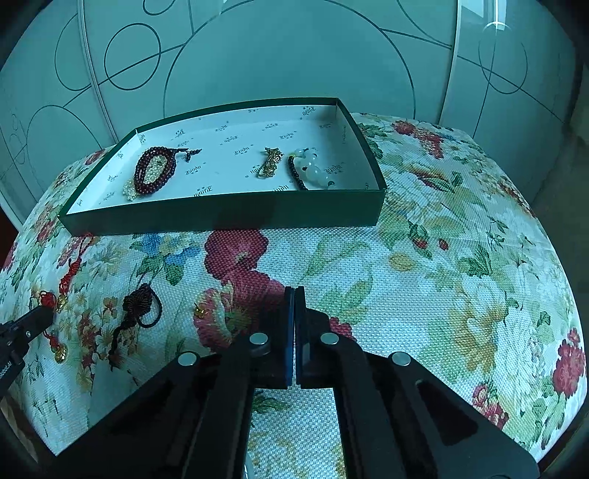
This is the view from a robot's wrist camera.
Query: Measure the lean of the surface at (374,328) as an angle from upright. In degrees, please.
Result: 90
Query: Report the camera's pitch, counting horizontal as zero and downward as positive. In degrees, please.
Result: 51
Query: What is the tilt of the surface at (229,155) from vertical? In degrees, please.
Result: 90
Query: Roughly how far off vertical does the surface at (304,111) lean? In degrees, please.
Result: 8
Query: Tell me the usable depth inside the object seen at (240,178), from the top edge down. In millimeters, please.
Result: 35
